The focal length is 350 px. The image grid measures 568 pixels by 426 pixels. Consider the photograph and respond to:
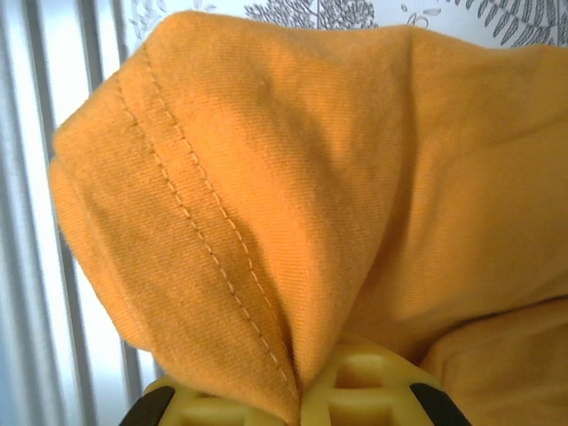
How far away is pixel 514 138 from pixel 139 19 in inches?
6.52

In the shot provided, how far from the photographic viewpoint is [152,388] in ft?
0.205

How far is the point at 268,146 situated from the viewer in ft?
0.200

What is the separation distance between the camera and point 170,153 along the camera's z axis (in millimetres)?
60

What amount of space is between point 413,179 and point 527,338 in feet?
0.304

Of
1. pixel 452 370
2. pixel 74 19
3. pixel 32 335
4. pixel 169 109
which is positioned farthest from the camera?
pixel 32 335

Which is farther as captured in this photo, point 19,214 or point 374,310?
point 19,214

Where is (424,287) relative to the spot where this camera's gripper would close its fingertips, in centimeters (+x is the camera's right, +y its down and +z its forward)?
(3.9, -1.4, 0.6)

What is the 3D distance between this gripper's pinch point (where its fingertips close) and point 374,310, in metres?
0.026

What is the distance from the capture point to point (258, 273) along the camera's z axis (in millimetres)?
63

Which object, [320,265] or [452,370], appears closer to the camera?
[320,265]

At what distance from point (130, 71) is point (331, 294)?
0.178 feet

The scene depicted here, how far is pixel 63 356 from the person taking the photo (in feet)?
0.614

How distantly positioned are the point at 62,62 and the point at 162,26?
0.142 meters

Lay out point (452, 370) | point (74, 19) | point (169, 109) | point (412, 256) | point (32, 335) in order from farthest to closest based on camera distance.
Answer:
point (32, 335) > point (74, 19) > point (452, 370) > point (412, 256) > point (169, 109)

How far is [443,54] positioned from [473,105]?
0.058 feet

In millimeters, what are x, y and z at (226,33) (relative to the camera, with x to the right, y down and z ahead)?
(-11, -33, 63)

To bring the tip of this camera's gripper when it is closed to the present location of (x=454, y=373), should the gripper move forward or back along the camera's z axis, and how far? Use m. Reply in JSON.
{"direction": "forward", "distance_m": 0.043}

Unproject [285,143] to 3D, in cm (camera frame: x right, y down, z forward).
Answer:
(0.0, -1.2, 6.2)

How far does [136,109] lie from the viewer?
0.060 metres

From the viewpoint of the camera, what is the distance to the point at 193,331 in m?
0.057

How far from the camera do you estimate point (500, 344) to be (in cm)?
13.5

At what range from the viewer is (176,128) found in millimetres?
60

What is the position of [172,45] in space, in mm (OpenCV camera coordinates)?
(-20, -30, 61)

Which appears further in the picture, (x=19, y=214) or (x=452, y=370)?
(x=19, y=214)

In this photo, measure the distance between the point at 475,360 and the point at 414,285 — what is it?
64mm

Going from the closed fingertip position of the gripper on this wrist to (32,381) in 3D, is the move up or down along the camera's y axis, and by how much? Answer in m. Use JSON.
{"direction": "down", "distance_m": 0.058}
